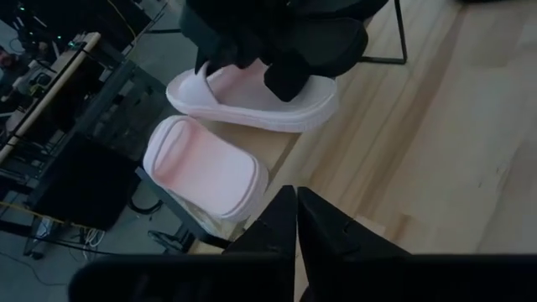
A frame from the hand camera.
Is the inner pink slide at (251, 92) right of the gripper or left of it? Tell me briefly.
Left!

What is the depth gap between the gripper fingertips and the inner pink slide at (251, 92), along the approach direction only? Tell me briefly.
24.4 cm in the pointing direction.

